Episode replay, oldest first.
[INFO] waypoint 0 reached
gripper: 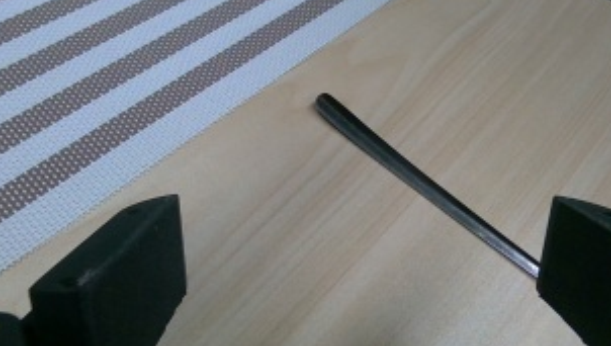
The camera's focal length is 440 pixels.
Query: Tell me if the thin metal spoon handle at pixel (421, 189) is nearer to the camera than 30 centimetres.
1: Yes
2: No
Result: 1: Yes
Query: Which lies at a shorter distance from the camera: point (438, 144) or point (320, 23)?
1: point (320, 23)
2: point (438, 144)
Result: 2: point (438, 144)
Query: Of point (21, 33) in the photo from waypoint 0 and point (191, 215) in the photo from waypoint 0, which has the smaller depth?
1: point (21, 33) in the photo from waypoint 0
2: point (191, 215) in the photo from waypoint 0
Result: 2: point (191, 215) in the photo from waypoint 0
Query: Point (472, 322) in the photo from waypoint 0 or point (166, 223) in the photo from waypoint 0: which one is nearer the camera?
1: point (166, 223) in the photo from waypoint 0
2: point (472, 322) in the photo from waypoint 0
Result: 1: point (166, 223) in the photo from waypoint 0
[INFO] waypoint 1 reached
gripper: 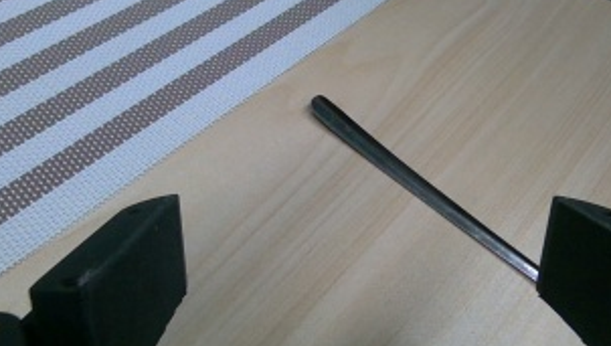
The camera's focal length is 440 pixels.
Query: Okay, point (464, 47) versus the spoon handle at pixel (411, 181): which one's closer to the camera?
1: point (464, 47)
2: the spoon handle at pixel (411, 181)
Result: 2: the spoon handle at pixel (411, 181)
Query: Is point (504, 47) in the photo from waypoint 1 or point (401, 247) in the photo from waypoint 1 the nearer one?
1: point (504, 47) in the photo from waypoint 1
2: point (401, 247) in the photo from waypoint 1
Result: 2: point (401, 247) in the photo from waypoint 1
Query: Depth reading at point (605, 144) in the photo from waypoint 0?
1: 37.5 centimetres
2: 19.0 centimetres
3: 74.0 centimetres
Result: 2: 19.0 centimetres
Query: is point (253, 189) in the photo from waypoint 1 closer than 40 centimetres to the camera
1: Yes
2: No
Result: 1: Yes
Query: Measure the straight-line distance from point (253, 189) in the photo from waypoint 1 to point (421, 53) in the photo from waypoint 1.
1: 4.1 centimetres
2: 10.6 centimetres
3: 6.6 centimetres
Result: 2: 10.6 centimetres
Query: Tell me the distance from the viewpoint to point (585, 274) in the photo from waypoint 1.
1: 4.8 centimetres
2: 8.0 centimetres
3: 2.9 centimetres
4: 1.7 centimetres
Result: 2: 8.0 centimetres
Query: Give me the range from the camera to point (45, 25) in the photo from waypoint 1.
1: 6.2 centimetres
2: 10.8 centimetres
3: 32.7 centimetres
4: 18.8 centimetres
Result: 4: 18.8 centimetres
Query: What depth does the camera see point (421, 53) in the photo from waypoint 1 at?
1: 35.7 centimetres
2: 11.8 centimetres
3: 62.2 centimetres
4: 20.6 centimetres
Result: 4: 20.6 centimetres
